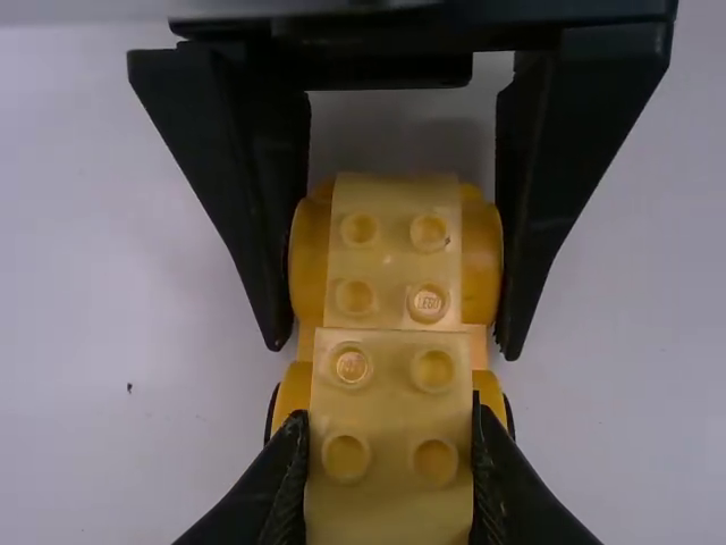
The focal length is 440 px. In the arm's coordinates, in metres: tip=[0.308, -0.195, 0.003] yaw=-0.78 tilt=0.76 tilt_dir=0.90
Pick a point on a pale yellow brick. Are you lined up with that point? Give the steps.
Pale yellow brick: pixel (393, 488)
Going straight down, the gripper lands at: (388, 431)
Offset right in the image ≈ 0.006 m
Offset up in the image ≈ -0.006 m
Image right, in the arm's axes = (cos(yaw), sin(yaw)) = (cos(-0.78), sin(-0.78)) = (0.711, -0.703)
Image up, in the arm's axes = (-sin(yaw), cos(yaw)) = (0.703, 0.711)
Move = offset right × image right + offset up × image up = 0.006 × (0.711, -0.703) + (-0.006) × (0.703, 0.711) = (0.000, -0.008) m
New position = tip + move = (0.308, -0.195) + (0.000, -0.008) = (0.308, -0.203) m
Distance to move = √(0.000² + (-0.008)²) = 0.008 m
Lined up (within 0.02 m)? 0.008 < 0.02, so yes
